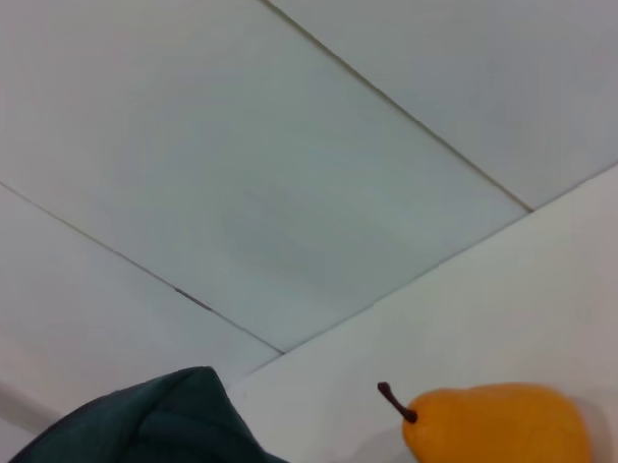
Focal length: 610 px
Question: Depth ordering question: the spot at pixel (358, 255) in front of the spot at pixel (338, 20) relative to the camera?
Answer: no

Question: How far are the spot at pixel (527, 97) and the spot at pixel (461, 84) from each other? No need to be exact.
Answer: About 0.04 m apart.

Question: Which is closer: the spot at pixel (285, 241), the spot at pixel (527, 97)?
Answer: That would be the spot at pixel (527, 97).

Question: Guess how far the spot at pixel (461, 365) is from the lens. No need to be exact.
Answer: 0.41 m or so.

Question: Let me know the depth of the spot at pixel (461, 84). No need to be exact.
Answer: 0.37 m or so.

